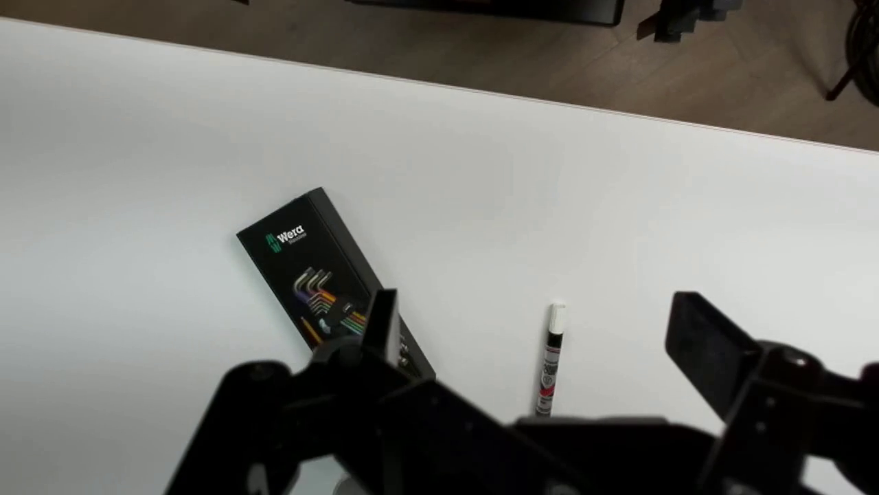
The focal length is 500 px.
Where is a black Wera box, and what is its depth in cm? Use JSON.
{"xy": [300, 245], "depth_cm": 50.3}
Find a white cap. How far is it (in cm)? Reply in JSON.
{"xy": [557, 310], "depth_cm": 50.7}
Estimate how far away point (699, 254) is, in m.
0.48
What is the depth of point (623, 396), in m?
0.54
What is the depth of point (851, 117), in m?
1.07
